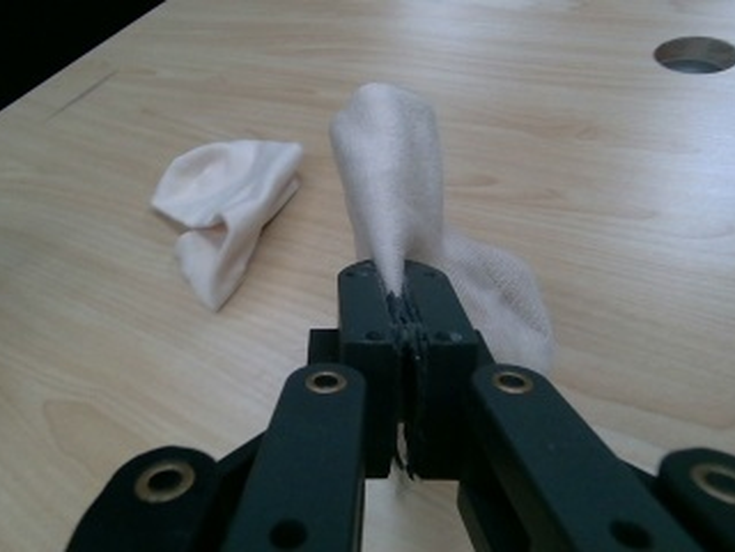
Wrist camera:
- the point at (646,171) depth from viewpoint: 28.0 cm
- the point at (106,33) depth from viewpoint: 61.0 cm
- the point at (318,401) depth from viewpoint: 6.8 cm
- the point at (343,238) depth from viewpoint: 28.2 cm
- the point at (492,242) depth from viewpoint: 26.4 cm
